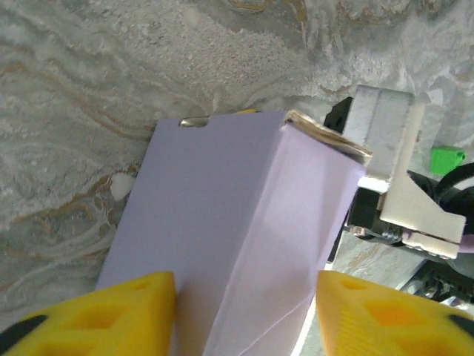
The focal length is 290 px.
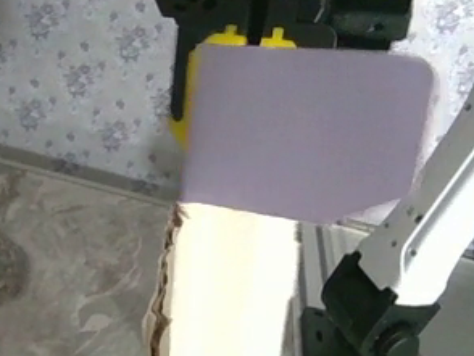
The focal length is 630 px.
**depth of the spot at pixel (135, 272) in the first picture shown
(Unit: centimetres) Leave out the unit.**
14.1

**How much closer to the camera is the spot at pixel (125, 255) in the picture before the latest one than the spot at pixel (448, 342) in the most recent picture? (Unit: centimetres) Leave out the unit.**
57.4

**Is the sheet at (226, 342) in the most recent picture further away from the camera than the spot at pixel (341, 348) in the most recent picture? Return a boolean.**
False

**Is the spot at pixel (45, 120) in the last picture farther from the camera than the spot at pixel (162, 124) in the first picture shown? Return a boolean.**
True

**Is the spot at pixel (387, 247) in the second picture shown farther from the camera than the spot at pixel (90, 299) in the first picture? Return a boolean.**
True

